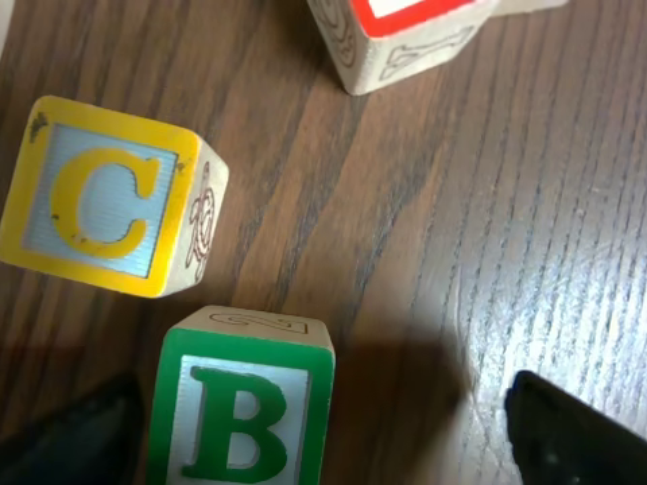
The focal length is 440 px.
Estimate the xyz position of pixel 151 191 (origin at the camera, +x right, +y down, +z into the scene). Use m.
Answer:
(-0.030, -0.009, 0.075)

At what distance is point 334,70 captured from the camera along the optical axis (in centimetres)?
10.8

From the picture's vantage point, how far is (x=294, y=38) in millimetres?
108

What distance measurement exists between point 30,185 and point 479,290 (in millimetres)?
98

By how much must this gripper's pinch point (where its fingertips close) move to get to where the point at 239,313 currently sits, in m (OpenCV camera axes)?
(-0.018, -0.018, 0.004)

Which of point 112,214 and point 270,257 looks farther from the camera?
point 270,257

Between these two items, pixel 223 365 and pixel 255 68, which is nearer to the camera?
pixel 223 365

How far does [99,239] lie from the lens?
0.074 metres

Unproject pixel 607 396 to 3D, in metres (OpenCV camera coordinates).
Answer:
(0.072, 0.039, 0.110)

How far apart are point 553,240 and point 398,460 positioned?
0.220 ft

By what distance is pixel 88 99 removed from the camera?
106 millimetres

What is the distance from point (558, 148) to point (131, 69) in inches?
4.26

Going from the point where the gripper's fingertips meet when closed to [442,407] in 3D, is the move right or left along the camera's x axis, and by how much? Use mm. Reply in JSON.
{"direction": "right", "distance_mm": 31}

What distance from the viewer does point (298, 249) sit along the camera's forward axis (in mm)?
107

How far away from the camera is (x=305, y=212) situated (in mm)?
107

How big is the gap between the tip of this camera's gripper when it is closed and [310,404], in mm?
21

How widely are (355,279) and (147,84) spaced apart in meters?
0.070

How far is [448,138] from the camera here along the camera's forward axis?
109 millimetres

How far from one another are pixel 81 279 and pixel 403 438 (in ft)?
0.266

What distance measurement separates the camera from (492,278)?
0.109 metres

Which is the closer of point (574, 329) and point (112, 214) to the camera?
point (112, 214)

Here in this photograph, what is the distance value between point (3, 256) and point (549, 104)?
12.4 cm

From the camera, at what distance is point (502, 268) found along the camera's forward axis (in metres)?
0.109

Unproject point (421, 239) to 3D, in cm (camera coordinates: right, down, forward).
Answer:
(2.4, -0.1, 10.8)
